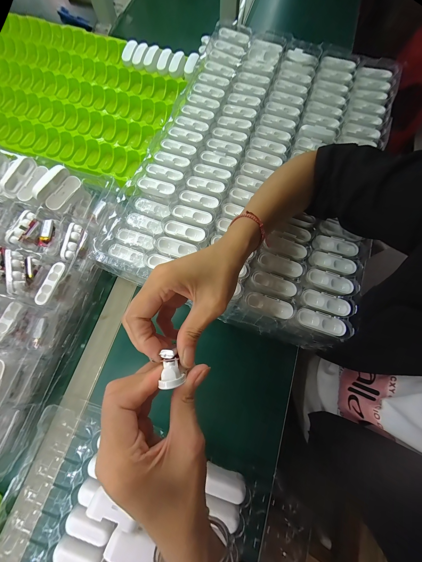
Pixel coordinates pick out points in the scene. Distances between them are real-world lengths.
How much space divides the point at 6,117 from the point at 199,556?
0.762 meters

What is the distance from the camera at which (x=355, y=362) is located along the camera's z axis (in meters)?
0.252

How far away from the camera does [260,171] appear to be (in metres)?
0.355

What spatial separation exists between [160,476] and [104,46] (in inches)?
33.69

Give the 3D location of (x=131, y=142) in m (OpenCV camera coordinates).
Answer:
(-0.185, -0.323, 0.474)

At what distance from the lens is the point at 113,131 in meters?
0.464

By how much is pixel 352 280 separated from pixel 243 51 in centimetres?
51.8

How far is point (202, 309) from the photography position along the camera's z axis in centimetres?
17.2

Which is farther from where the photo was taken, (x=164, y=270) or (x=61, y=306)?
(x=61, y=306)

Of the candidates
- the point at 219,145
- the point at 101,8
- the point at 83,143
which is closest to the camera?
the point at 219,145

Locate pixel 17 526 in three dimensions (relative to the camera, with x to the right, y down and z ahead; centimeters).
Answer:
(-26.0, 33.0, 27.2)

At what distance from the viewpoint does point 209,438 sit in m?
0.310

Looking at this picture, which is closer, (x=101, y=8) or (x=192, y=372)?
(x=192, y=372)

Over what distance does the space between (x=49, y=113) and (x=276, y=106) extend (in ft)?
1.654

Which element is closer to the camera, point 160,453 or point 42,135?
point 160,453

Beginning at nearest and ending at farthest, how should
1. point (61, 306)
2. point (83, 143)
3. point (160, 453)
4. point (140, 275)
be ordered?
point (160, 453)
point (140, 275)
point (61, 306)
point (83, 143)

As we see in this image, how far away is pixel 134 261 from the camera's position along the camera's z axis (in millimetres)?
316

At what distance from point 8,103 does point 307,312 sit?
2.574 feet

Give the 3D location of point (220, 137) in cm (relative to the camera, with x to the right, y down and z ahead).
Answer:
(1.8, -26.8, 37.7)

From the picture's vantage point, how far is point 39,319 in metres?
0.301

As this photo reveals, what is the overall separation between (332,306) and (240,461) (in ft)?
0.866

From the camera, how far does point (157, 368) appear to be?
0.162 m

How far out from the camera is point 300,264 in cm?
30.3
